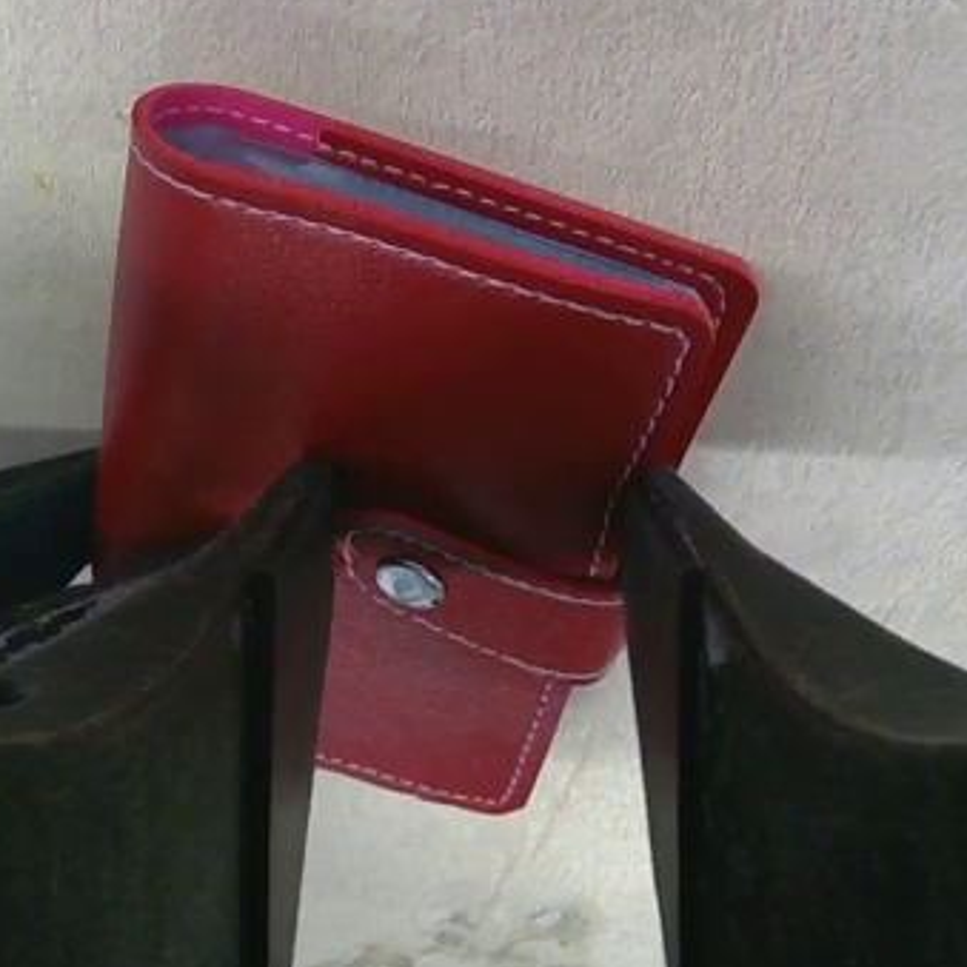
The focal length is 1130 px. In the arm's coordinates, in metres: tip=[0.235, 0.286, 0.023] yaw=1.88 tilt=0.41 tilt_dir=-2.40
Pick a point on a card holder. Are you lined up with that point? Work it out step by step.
Card holder: pixel (338, 292)
Where the gripper would land: (478, 482)
Error right in the image ≈ -0.014 m
Error up in the image ≈ 0.032 m
Image right, in the arm's axes = (cos(yaw), sin(yaw)) = (cos(1.88), sin(1.88)) = (-0.304, 0.953)
Image up, in the arm's axes = (-sin(yaw), cos(yaw)) = (-0.953, -0.304)
Move = error right × image right + error up × image up = -0.014 × (-0.304, 0.953) + 0.032 × (-0.953, -0.304) = (-0.026, -0.023) m
Target = tip + move = (0.235, 0.286) + (-0.026, -0.023) = (0.209, 0.263) m
Length of the move = √((-0.026)² + (-0.023)²) = 0.035 m
Lined up (within 0.02 m)? 0.035 ≥ 0.02, so no
